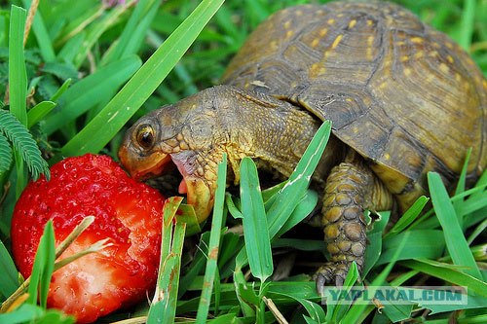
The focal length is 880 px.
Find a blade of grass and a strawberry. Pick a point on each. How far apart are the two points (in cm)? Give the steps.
Blade of grass: pixel (18, 85), depth ~ 19.4 cm
Strawberry: pixel (111, 221), depth ~ 17.9 cm
Gap across the image ~ 3.7 cm
Depth gap = 19.4 - 17.9 = 1.5 cm
Total distance = sqrt(gap across the image**2 + depth gap**2) = sqrt(3.7**2 + 1.5**2) = 4.0 cm
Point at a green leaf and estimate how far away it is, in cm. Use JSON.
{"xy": [213, 243], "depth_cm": 17.5}
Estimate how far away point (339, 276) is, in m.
0.193
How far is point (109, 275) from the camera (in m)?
0.175
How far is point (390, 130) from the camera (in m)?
0.211
